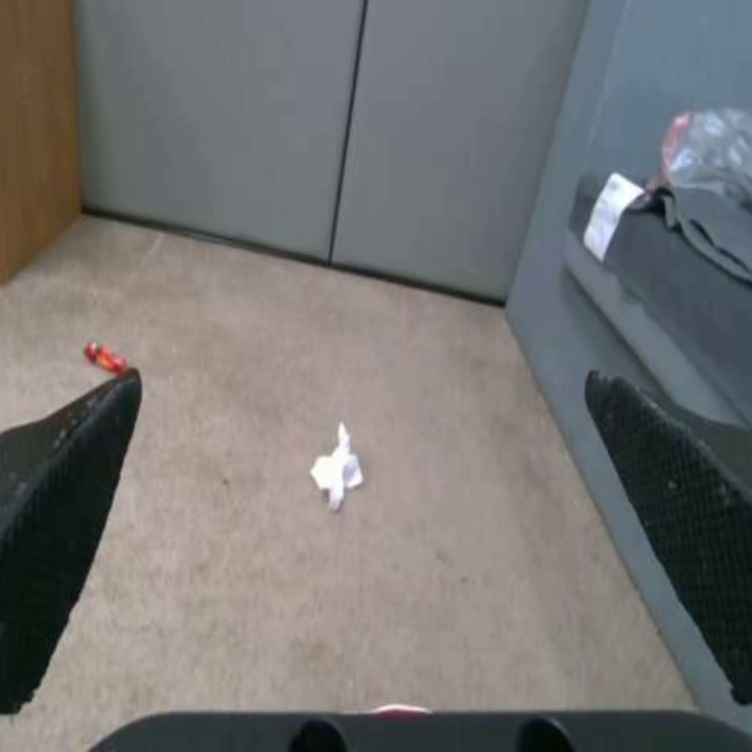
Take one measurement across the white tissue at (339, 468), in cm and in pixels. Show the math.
True span: about 5.5 cm
Opposite edges: (321, 456), (361, 483)
Span in the image = sqrt((361 - 321)^2 + (483 - 456)^2) = 48 px
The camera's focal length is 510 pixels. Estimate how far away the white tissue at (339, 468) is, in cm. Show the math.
Distance = focal length * true span / span in the image = 510 * 5.5 / 48 = 58.4 cm
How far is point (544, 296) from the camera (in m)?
0.893
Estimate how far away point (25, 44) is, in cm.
81.6
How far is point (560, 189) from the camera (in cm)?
88.4
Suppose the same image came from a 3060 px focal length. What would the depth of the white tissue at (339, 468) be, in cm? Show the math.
Distance = focal length * true span / span in the image = 3060 * 5.5 / 48 = 350.6 cm
